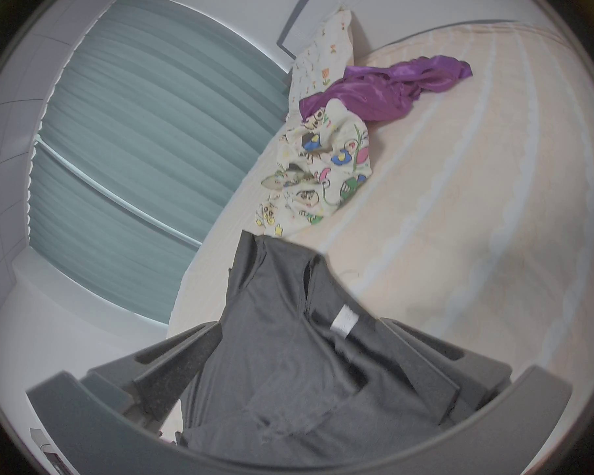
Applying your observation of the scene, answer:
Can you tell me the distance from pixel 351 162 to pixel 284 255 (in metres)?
0.165

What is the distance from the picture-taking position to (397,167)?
18.8cm

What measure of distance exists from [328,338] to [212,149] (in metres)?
1.583

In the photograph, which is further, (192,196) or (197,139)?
(192,196)

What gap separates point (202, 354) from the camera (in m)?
0.066

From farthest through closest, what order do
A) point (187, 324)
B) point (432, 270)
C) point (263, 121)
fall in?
1. point (263, 121)
2. point (187, 324)
3. point (432, 270)

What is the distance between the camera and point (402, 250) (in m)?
0.142

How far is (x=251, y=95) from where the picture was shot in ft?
3.801

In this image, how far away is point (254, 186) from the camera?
737mm

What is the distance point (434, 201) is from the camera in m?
0.135

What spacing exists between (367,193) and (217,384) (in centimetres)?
40.8

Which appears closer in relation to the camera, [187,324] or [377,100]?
[377,100]

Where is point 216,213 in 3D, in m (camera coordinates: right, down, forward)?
(-0.770, -0.232, 1.528)

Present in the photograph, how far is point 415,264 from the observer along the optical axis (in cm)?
12.7

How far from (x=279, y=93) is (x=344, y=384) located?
1.812 meters

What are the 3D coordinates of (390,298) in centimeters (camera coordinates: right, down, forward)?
(8.0, 5.3, 13.0)

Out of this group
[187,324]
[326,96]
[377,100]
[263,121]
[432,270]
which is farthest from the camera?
[263,121]

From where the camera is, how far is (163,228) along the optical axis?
54.53 inches

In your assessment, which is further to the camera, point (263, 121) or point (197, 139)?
point (263, 121)

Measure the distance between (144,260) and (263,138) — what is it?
68.97 inches

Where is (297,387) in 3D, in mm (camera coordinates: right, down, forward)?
(2, 156, 141)

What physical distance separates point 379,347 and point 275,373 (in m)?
0.131

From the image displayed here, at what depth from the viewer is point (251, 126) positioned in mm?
1282
